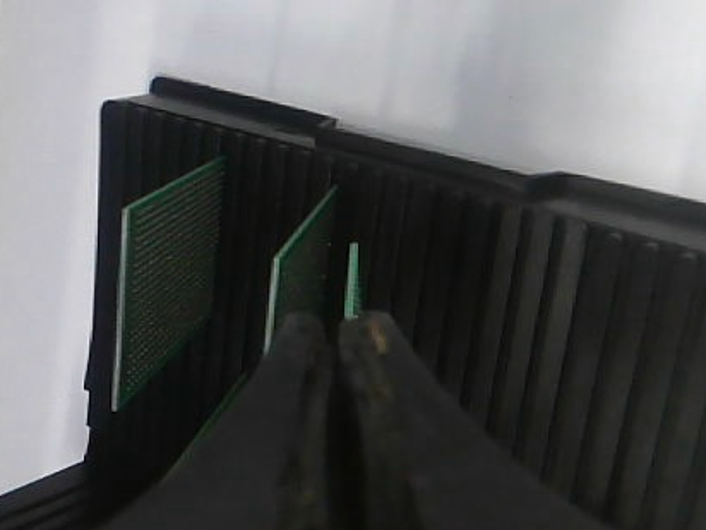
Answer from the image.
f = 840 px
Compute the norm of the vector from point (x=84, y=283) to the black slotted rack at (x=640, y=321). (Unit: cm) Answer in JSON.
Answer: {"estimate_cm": 25.1}
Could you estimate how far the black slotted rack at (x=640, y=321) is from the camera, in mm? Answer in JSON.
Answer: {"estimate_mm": 228}
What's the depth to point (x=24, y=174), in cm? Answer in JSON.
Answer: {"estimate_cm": 39.1}
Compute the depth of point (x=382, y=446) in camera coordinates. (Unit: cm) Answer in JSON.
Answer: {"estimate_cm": 8.2}
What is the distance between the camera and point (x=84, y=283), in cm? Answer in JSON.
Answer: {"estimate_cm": 38.3}
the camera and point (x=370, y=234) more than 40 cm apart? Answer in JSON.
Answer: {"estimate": false}
